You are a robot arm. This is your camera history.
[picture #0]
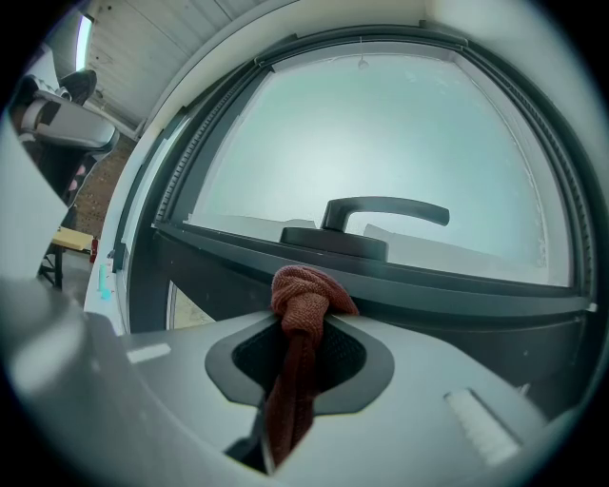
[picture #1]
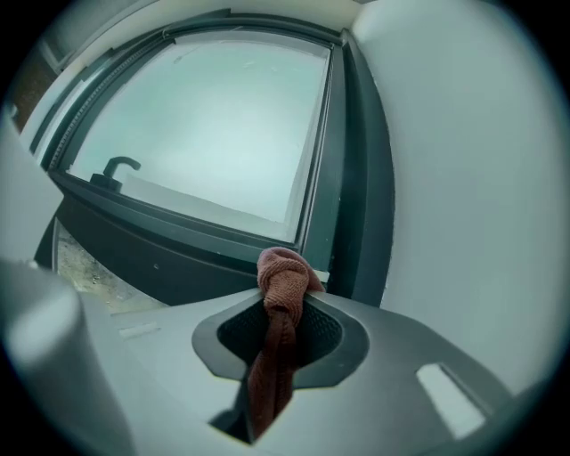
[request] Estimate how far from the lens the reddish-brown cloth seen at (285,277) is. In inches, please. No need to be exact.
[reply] 3 in.
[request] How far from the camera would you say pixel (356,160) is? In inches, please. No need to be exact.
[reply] Roughly 6 in from the viewpoint.
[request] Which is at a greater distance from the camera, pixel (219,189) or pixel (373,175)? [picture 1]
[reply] Pixel (219,189), I'd say.
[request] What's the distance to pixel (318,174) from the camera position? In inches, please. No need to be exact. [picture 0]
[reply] Pixel (318,174) sits about 8 in away.
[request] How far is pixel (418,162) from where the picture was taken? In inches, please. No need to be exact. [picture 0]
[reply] Approximately 6 in.
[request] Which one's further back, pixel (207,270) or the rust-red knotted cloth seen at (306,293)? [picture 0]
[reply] Pixel (207,270) is deeper.
